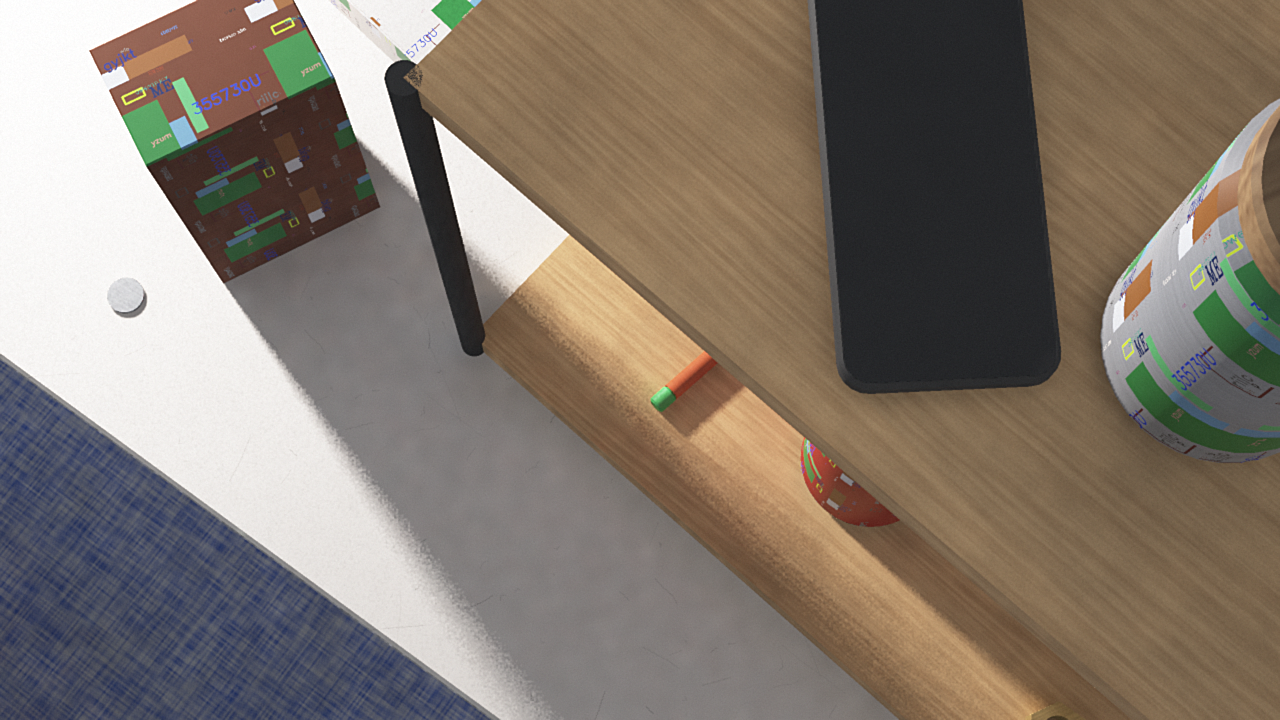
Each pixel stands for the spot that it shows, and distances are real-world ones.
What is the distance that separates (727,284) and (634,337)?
1.076 feet

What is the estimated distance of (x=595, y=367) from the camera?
95.3cm

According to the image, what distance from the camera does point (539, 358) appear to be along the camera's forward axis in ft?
3.13

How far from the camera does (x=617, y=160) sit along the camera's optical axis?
642 mm

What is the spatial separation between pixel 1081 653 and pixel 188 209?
46.7 cm

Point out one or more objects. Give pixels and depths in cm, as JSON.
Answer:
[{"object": "box", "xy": [239, 127], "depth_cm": 82.7}]

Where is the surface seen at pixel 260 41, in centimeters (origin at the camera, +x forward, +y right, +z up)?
(83.2, -16.3, 13.7)

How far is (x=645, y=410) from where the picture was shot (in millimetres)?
948

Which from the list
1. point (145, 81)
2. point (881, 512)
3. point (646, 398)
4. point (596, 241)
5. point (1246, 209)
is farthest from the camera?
point (646, 398)

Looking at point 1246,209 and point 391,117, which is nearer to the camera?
point 1246,209

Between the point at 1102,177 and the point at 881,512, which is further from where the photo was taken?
the point at 881,512

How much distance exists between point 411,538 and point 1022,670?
0.987ft

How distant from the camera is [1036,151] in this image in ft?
2.09

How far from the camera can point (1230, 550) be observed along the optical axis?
610 mm

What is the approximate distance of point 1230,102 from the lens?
0.65m

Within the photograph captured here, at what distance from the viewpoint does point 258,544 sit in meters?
0.94

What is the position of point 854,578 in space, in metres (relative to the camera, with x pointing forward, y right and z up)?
(0.928, 0.103, -0.105)

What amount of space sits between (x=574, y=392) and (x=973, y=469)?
0.36 metres
